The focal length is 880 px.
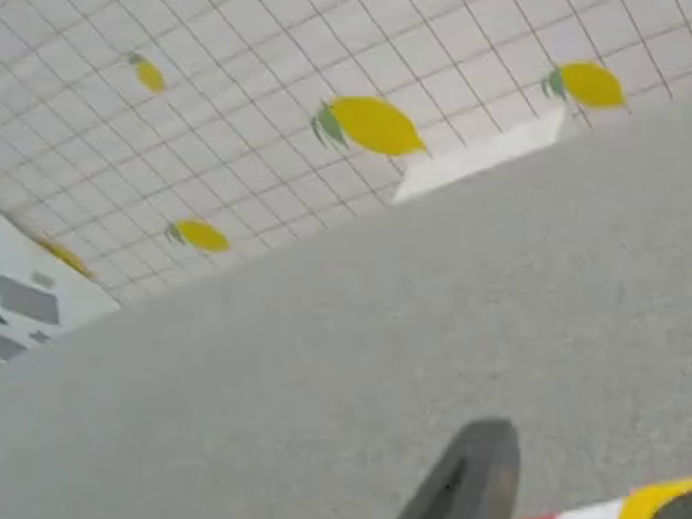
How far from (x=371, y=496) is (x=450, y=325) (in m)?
0.08

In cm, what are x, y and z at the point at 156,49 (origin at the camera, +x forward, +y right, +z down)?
(111.5, -19.3, -22.6)

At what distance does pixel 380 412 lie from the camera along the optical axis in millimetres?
315

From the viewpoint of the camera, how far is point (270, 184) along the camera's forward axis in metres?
1.20

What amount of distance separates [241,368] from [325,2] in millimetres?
652

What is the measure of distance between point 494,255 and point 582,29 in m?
0.61

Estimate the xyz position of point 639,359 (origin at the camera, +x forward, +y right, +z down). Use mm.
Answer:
(248, 83, 28)

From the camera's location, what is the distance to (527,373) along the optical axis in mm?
278

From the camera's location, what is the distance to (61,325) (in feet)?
5.12

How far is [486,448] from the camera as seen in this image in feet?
0.32

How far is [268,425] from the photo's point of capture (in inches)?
14.13

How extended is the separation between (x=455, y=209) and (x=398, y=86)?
63.8cm

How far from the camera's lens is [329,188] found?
1.17 metres

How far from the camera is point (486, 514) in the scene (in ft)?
0.29

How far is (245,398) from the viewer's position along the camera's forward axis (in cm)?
38.8

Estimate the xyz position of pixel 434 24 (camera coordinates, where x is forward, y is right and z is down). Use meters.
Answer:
(0.956, 0.092, -0.241)
